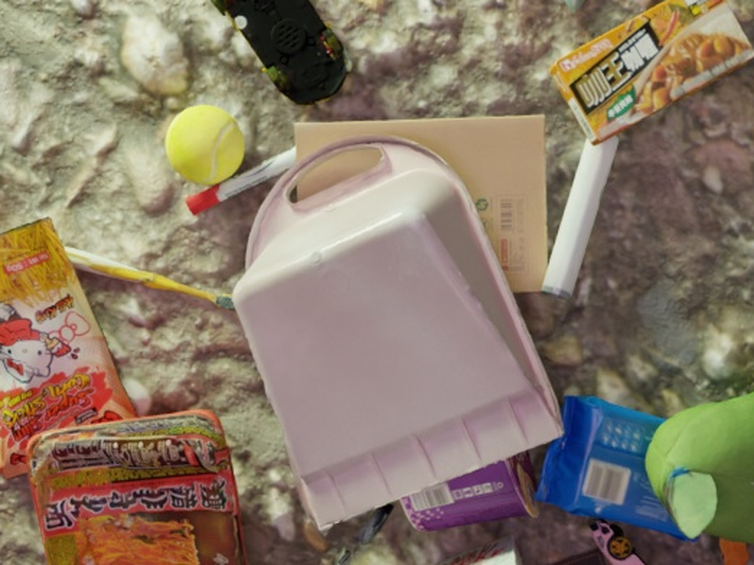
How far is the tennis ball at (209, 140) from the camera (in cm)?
109.7
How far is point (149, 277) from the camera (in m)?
1.12
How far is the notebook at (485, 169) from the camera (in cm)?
110.2
